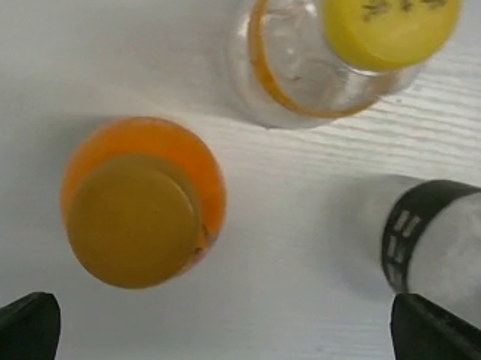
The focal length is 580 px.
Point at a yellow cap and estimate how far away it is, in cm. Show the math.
Position in the image: (391, 6)
Opposite edges: (323, 0), (461, 0)
Span in pixels = 461 − 323 = 138 px
Real span ≈ 3.4 cm
Distance = focal length × real span ÷ span in pixels = 580 × 3.4 ÷ 138 = 14.3 cm
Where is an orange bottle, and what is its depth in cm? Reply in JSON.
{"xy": [142, 186], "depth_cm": 16.6}
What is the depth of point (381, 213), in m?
0.297
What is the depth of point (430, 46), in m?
0.143
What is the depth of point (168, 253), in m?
0.169
